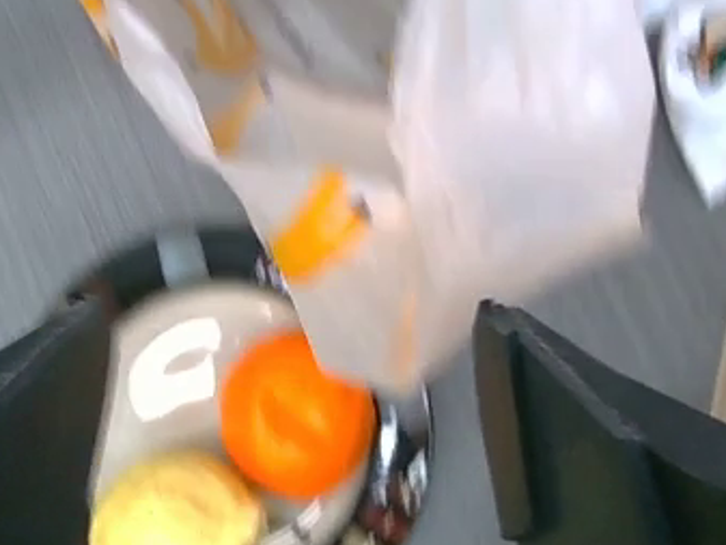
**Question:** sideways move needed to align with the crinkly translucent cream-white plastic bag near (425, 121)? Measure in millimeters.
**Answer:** Right: 32 mm

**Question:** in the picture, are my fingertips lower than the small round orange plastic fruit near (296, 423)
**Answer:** No

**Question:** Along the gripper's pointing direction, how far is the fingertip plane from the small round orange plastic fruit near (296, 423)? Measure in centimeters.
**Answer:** 10.4 cm

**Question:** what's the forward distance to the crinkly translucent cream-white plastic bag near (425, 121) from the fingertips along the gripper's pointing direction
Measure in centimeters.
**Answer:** 8.2 cm

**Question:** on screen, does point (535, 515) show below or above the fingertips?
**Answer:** Below

